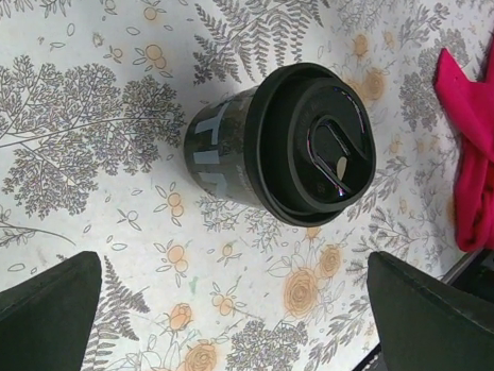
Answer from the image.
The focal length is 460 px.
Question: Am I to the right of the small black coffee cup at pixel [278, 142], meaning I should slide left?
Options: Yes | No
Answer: No

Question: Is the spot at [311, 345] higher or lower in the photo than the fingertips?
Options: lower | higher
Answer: lower

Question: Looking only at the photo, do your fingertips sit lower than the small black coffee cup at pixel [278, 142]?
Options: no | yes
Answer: yes

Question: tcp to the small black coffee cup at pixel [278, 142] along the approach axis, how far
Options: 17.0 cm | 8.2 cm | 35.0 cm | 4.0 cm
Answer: 8.2 cm

